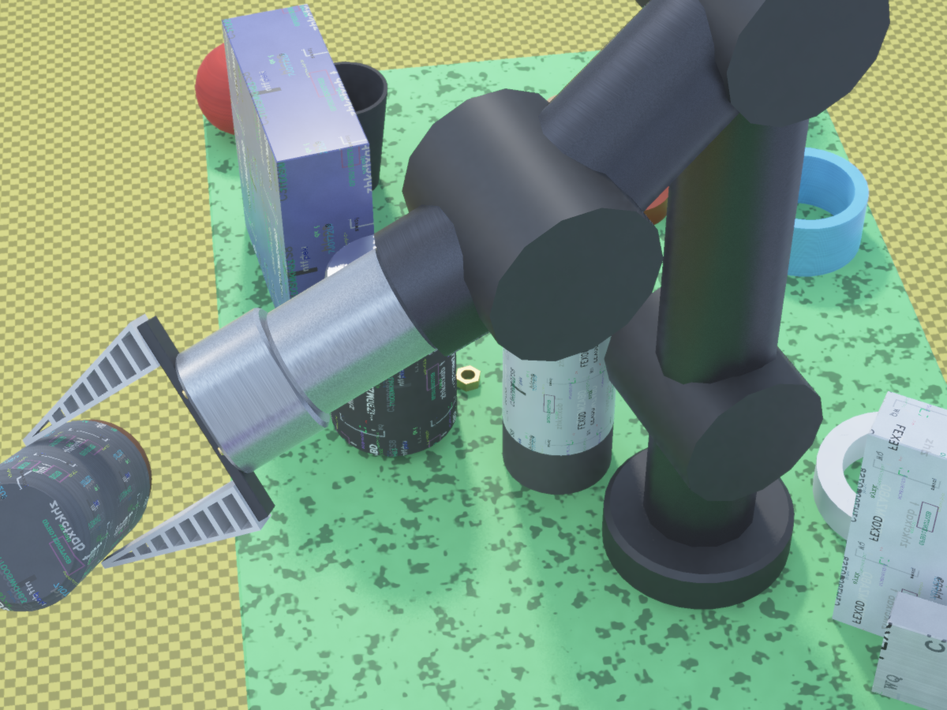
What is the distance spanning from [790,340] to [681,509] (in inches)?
9.90

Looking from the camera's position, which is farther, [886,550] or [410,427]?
[410,427]

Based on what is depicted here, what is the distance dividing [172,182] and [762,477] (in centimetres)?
162.5

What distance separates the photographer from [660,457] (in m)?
1.243

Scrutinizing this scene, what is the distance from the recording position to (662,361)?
46.91 inches

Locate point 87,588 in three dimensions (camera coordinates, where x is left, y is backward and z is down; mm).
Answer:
(428, -2210, 260)

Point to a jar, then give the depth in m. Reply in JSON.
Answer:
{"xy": [67, 509], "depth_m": 0.963}

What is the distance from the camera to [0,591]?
97.0cm

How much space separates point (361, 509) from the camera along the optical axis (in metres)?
1.349

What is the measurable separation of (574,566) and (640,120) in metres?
0.424

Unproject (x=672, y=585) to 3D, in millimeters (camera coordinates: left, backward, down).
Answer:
(-127, -1270, 147)

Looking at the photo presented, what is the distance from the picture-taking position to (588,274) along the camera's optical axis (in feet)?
3.170

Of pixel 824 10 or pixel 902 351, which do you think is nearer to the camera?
pixel 824 10

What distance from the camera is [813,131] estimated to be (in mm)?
1634

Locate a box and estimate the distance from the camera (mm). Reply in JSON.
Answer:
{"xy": [295, 148], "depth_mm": 1315}

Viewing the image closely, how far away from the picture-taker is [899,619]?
1.191 meters

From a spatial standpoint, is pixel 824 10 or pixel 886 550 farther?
pixel 886 550

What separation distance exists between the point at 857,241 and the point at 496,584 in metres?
0.422

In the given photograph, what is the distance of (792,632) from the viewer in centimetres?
127.3
